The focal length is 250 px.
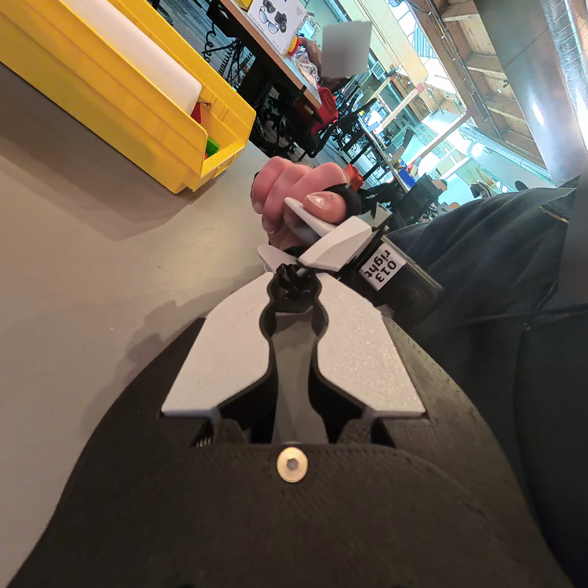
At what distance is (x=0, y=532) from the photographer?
0.403ft

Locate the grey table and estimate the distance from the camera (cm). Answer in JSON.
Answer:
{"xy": [95, 270], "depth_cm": 21.7}

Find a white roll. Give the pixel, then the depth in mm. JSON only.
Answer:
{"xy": [149, 60], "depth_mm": 282}

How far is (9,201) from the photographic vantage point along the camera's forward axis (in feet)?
0.659

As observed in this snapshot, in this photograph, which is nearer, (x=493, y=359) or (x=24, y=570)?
(x=24, y=570)

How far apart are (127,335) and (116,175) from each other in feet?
0.661

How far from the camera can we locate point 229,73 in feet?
8.857

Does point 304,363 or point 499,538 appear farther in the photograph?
point 304,363

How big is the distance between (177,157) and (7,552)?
339 millimetres

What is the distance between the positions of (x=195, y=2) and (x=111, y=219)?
249.67 inches

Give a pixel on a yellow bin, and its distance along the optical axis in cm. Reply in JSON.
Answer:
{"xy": [127, 105], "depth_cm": 26.5}

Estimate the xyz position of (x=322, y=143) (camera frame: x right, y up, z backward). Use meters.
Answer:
(0.261, 1.376, -2.251)

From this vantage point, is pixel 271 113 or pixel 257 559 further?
pixel 271 113

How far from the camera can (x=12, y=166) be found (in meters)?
0.216

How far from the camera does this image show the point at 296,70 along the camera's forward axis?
1.511m

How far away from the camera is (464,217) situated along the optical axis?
381mm

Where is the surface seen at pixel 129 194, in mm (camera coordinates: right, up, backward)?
(-189, 115, -285)

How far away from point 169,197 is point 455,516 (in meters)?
0.379

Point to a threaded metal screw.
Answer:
(302, 272)

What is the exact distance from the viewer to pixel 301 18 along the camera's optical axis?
52.04 inches

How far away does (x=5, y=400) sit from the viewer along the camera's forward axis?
14.6cm

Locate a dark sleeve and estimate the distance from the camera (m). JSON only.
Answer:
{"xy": [477, 254], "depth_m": 0.331}
